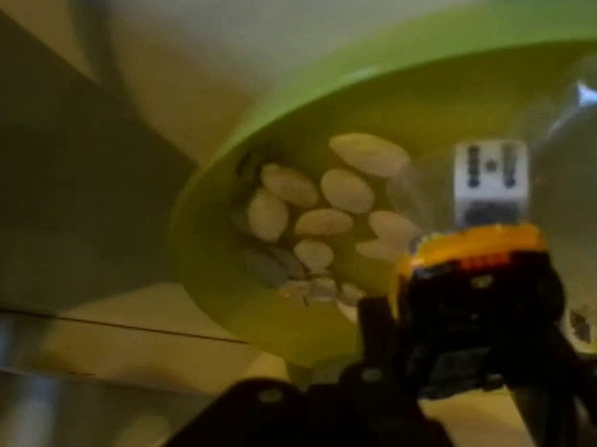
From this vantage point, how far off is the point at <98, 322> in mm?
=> 284 mm
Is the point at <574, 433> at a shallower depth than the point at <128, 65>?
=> Yes
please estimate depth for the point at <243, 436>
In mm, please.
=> 106 mm
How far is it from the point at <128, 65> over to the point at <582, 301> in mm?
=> 143 mm
